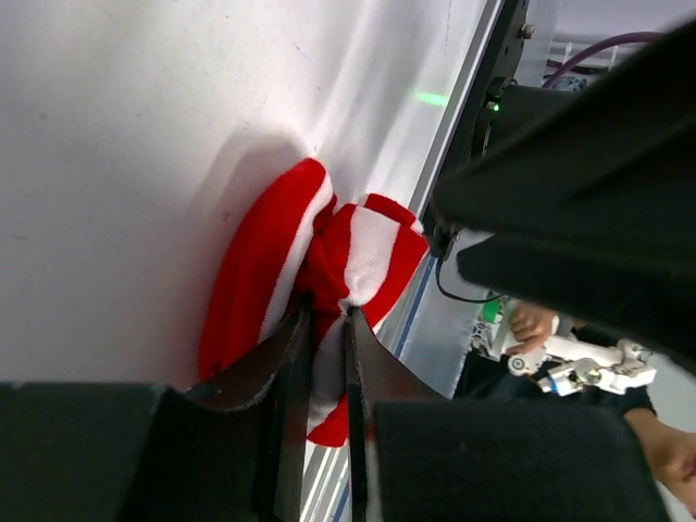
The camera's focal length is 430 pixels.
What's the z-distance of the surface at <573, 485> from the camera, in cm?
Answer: 3.0
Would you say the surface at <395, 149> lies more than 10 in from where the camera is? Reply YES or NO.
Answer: NO
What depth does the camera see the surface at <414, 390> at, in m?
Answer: 0.078
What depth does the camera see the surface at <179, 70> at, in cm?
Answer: 8.9
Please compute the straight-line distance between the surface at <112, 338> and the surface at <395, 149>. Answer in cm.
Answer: 15.2
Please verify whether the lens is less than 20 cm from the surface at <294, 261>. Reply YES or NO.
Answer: YES
